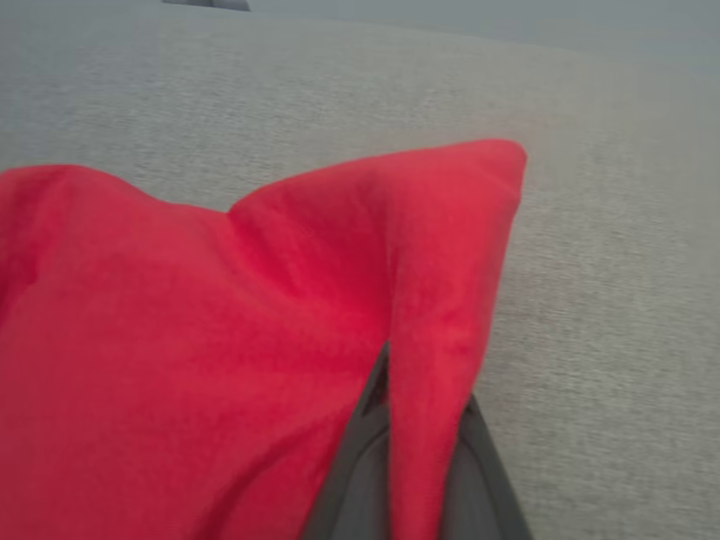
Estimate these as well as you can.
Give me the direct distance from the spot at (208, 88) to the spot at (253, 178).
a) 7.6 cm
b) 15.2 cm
a) 7.6 cm
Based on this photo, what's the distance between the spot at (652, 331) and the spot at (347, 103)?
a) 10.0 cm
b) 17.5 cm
b) 17.5 cm
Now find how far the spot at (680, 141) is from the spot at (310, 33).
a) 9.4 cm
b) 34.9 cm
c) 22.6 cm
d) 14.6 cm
c) 22.6 cm
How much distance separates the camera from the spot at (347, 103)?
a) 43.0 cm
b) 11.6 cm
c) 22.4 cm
c) 22.4 cm
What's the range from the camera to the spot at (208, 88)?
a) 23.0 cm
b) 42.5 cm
a) 23.0 cm
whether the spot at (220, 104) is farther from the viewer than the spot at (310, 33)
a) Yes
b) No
b) No
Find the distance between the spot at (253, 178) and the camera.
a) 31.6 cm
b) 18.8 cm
b) 18.8 cm
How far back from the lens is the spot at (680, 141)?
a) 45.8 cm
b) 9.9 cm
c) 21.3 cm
c) 21.3 cm
